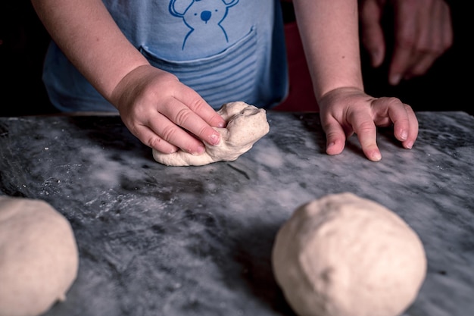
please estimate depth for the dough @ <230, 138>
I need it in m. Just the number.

0.635

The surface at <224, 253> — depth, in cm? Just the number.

55.6

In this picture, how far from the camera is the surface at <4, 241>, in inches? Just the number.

19.6

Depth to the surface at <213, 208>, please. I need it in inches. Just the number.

23.6

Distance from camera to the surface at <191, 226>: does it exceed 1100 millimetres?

no

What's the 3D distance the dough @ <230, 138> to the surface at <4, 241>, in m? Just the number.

0.223

